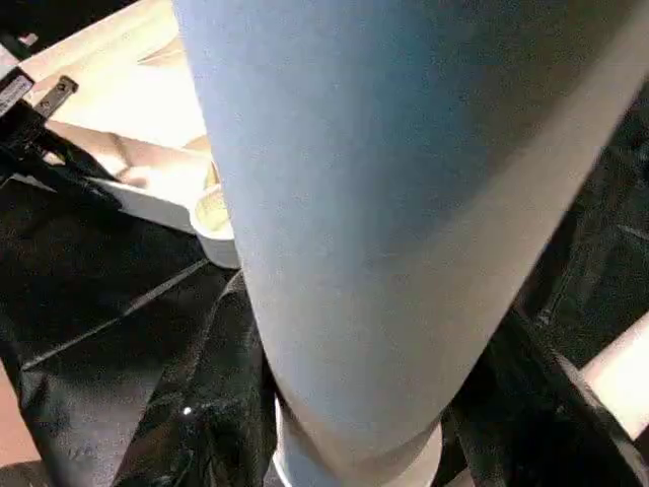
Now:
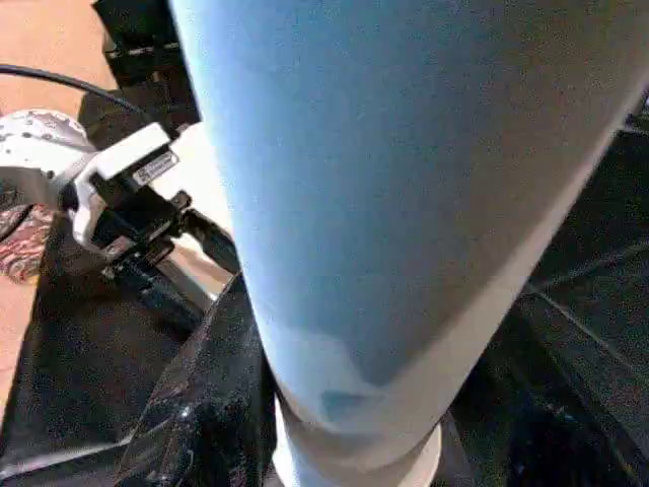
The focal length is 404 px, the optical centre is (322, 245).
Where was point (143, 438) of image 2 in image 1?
on the gripper
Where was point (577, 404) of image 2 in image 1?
on the gripper
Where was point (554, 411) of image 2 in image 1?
on the gripper
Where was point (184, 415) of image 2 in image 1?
on the gripper
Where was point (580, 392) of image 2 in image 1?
on the gripper
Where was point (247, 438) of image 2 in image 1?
on the gripper
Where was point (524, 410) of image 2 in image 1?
on the gripper
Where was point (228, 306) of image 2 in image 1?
on the gripper
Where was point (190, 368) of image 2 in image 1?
on the gripper
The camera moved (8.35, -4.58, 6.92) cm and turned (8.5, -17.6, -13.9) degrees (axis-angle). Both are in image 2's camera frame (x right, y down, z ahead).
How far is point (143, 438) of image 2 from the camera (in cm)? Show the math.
Same point in image 1: it moves with the camera, so can't triangulate
Depth ≈ 6.1 cm
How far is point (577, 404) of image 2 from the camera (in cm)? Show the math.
Same point in image 1: it moves with the camera, so can't triangulate
Depth ≈ 6.5 cm
